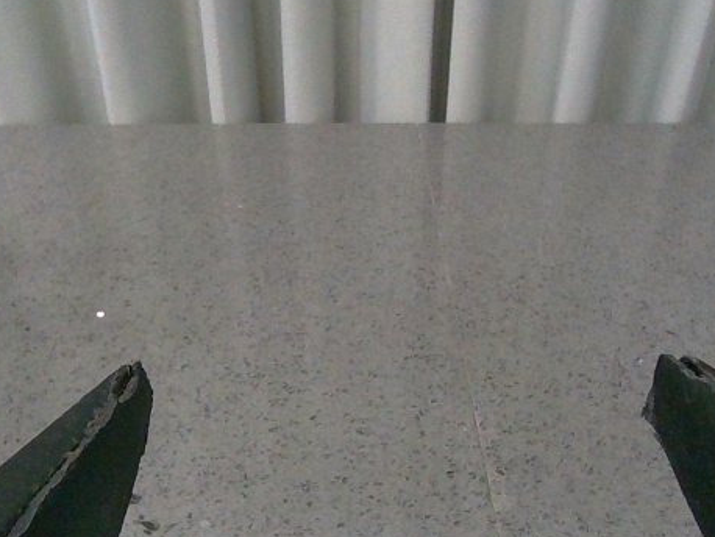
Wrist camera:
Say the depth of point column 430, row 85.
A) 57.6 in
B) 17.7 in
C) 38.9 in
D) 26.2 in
D)
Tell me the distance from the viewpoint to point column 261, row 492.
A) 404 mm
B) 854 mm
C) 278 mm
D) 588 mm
C)
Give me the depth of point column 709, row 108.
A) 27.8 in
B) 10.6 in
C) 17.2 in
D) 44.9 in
A)
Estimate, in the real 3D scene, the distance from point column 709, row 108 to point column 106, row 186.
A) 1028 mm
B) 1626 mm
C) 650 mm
C)
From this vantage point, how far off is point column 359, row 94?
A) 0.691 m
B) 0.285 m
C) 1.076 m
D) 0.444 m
A)
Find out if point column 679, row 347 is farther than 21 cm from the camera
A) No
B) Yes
B)
